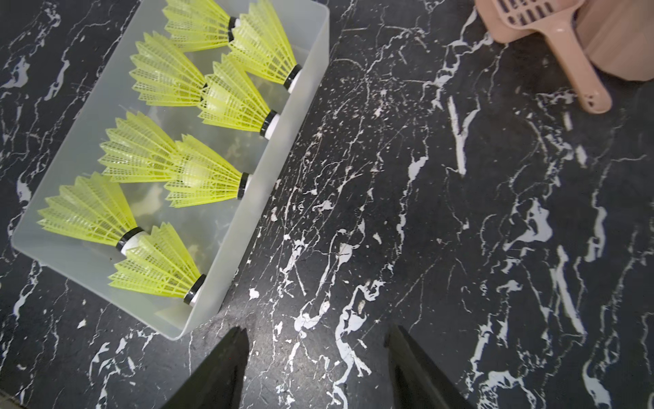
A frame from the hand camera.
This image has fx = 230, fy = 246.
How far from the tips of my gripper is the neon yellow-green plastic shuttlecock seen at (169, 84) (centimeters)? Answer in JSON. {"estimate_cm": 24.3}
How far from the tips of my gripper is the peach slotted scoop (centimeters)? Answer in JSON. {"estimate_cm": 37.7}
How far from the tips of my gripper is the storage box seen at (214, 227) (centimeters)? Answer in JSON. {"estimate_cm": 18.3}
